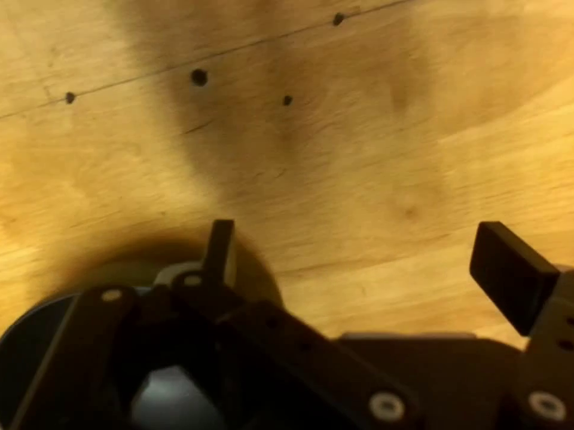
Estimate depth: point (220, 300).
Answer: 10.5 cm
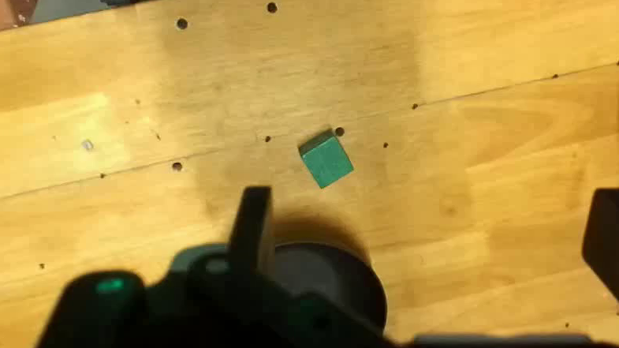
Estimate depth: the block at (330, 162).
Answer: 54.1 cm
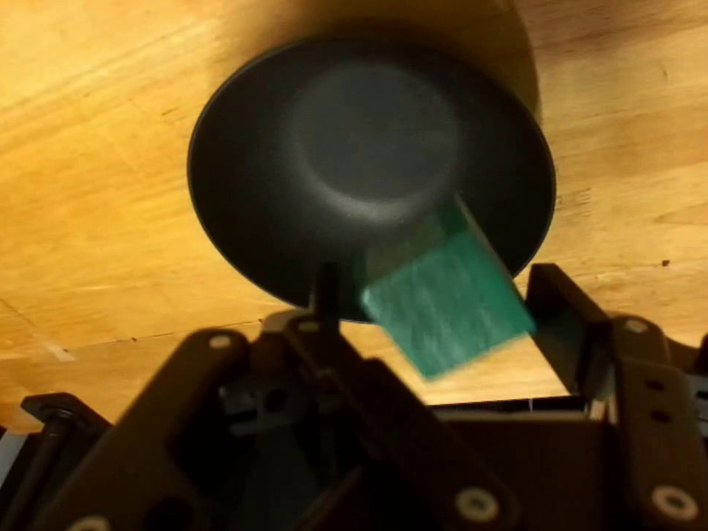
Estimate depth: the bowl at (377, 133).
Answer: 28.2 cm
